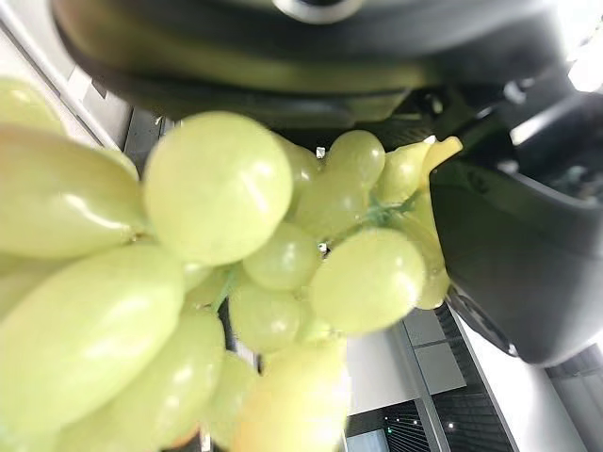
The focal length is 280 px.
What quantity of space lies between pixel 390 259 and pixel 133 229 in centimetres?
5.3

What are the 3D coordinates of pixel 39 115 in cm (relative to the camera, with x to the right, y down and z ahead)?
(-5.9, -2.5, 6.1)

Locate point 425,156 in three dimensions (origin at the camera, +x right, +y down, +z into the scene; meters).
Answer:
(0.033, -0.023, 0.087)

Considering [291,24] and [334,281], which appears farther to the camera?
[334,281]

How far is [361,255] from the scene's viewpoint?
2.58 inches

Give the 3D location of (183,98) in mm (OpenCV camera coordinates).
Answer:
(-26, -27, 57)

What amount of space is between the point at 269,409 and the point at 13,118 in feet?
0.266

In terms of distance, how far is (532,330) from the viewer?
0.069 m

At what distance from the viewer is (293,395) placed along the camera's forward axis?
0.222 feet

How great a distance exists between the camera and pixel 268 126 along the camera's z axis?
67mm

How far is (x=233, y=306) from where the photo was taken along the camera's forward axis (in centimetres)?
7.6

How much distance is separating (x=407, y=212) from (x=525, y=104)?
0.131ft

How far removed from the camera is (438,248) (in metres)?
0.084

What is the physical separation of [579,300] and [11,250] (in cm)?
11.4

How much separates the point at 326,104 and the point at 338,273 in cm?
3.7

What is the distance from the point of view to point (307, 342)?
0.072m

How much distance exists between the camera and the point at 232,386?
0.067m

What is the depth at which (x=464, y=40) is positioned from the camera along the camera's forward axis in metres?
0.048

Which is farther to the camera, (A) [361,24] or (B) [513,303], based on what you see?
(B) [513,303]

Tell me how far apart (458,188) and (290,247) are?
0.042 meters

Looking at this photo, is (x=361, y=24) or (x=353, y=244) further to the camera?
(x=353, y=244)
